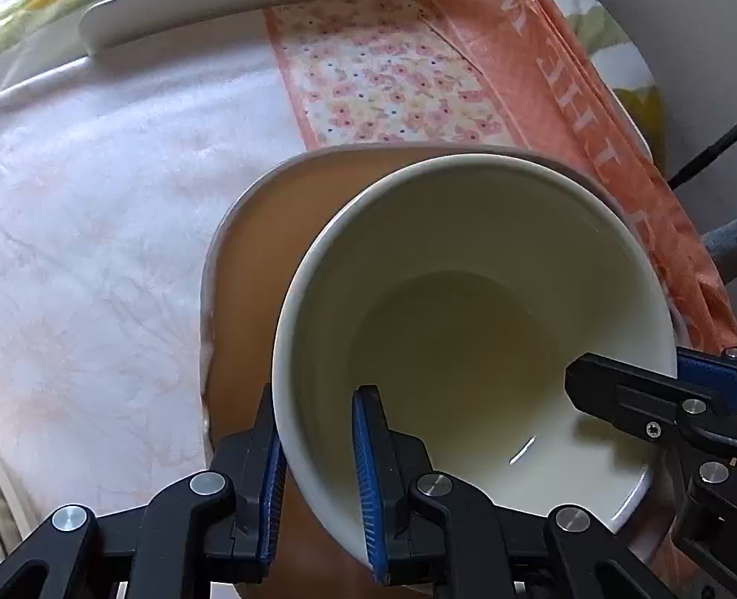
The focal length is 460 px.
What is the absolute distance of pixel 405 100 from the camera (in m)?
0.230

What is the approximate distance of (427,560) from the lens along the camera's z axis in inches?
2.68

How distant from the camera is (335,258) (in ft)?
0.369

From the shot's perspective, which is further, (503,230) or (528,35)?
(528,35)

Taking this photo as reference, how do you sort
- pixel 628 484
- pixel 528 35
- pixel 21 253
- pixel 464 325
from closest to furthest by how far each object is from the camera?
1. pixel 628 484
2. pixel 464 325
3. pixel 21 253
4. pixel 528 35

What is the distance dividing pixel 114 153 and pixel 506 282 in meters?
0.199

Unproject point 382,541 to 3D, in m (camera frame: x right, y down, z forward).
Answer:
(0.003, 0.042, 0.072)

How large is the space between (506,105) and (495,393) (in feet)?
0.546

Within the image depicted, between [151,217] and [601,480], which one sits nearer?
[601,480]

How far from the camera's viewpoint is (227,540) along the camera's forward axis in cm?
6.8

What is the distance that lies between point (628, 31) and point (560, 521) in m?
0.918

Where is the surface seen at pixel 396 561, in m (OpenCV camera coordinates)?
(0.006, 0.044, 0.067)

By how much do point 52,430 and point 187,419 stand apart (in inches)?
2.59

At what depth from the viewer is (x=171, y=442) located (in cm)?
16.6

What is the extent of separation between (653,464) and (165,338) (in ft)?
0.605

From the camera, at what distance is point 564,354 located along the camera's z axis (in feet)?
0.487

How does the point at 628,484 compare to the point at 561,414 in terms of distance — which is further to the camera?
the point at 561,414

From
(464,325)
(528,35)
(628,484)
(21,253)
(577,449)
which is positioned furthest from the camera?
(528,35)

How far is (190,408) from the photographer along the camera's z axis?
17.1 centimetres

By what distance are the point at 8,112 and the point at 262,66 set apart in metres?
0.168

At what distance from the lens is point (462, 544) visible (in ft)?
0.214

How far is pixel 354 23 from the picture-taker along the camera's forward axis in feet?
0.805

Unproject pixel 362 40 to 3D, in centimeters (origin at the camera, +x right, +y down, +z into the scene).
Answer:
(0.0, -15.4, 24.2)
